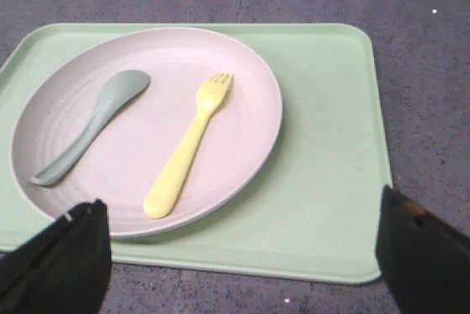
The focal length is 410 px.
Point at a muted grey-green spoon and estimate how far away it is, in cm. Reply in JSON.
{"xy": [127, 83], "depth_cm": 39.5}
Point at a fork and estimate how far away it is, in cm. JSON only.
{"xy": [159, 203], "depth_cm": 31.4}
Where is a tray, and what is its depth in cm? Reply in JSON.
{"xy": [301, 222], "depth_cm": 30.2}
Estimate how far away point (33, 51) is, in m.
0.47
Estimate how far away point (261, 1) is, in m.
0.50
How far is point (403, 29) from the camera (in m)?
0.44
